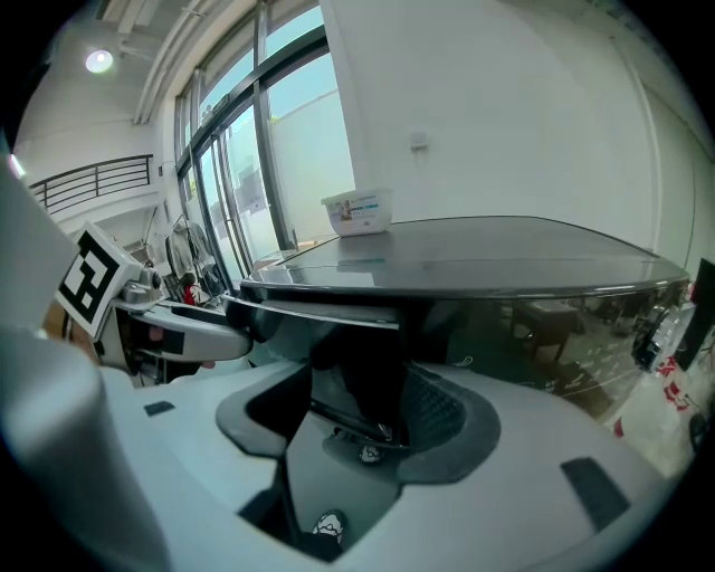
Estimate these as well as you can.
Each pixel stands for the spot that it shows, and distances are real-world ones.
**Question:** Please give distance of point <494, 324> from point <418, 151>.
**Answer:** 0.95 metres

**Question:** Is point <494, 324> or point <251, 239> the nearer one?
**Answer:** point <494, 324>

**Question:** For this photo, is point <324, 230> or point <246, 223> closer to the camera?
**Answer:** point <324, 230>

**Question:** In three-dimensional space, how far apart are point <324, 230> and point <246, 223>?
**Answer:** 1.15 metres

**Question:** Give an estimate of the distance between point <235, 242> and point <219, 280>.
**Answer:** 0.84 metres

